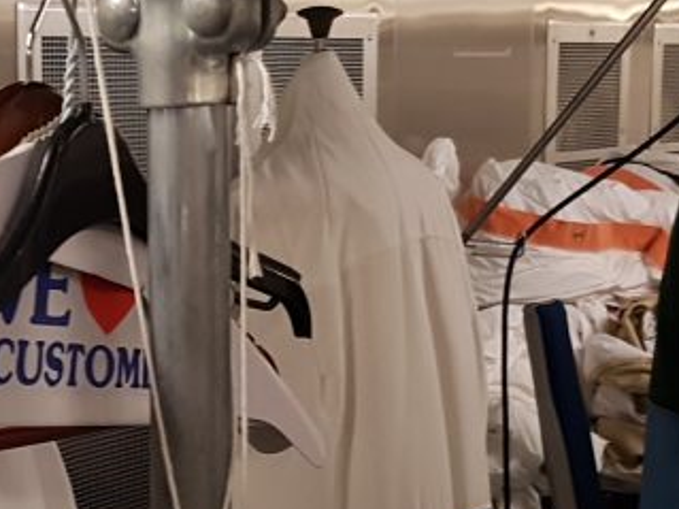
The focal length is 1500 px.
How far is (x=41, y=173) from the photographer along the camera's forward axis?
0.79 metres

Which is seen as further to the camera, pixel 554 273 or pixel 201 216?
pixel 554 273

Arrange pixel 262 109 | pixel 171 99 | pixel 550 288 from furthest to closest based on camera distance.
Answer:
pixel 550 288 → pixel 262 109 → pixel 171 99

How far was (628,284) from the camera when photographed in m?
3.57

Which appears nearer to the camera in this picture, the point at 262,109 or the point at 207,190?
the point at 207,190

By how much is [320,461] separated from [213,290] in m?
0.22

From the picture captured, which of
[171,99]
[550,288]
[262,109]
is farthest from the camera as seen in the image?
[550,288]

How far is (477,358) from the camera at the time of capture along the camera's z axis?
1.93m

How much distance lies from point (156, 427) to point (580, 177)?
317 centimetres

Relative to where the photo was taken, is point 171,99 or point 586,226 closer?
point 171,99

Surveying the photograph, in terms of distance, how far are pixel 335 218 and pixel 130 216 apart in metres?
0.99

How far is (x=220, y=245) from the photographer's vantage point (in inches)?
28.4

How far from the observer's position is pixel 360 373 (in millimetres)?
1816

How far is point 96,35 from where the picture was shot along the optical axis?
72 centimetres

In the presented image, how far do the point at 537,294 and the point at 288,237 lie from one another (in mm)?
1654

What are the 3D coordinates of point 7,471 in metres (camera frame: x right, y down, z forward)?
(-0.25, 0.16, 1.11)

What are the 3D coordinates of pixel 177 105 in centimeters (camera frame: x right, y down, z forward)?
(-8, -7, 71)

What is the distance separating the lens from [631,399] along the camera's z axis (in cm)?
300

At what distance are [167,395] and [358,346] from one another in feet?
3.57

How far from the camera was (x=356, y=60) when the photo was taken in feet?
11.0

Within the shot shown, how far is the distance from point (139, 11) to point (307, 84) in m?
1.21

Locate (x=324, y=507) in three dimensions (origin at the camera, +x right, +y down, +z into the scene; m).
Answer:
(-0.02, 0.30, 1.81)

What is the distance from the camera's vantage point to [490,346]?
3.32 m
